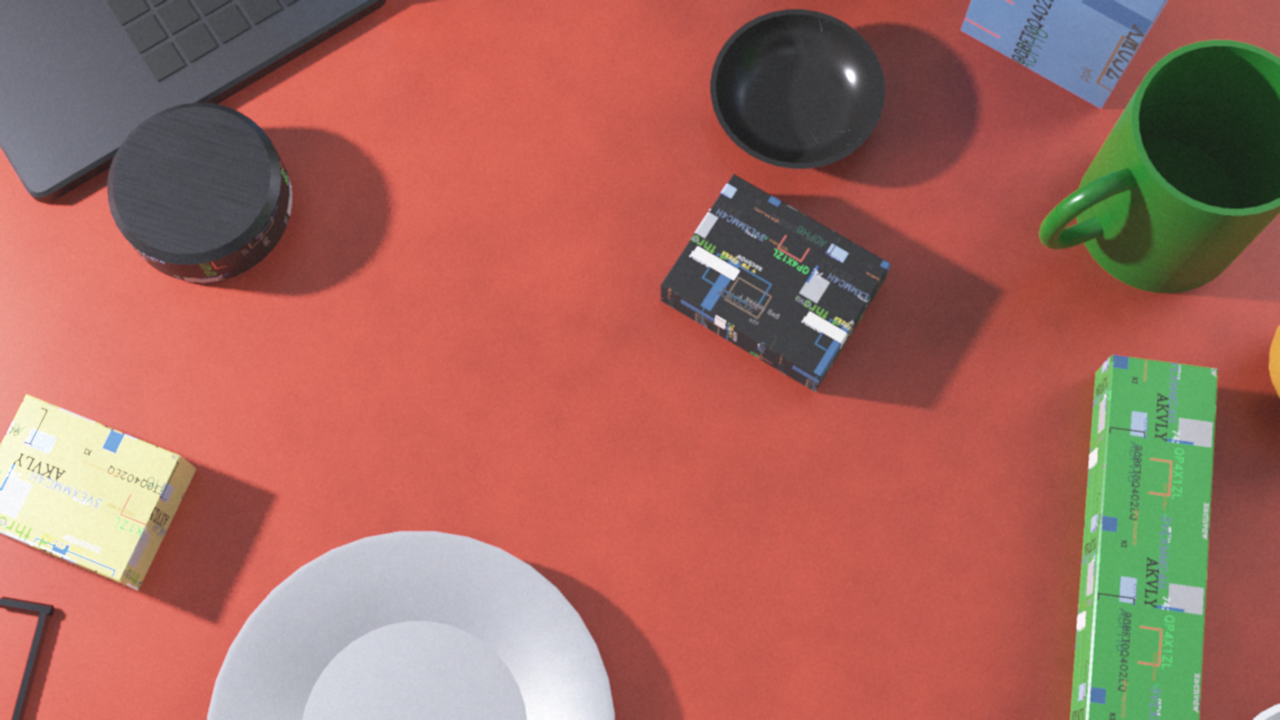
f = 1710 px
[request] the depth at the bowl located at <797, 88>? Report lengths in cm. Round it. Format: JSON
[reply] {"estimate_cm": 87}
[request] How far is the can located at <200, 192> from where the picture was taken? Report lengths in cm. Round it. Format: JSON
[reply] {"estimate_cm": 83}
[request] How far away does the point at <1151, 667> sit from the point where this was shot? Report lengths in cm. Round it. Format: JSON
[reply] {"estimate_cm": 76}
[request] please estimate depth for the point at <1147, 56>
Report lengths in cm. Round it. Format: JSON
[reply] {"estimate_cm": 88}
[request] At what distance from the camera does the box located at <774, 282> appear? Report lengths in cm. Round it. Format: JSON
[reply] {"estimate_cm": 82}
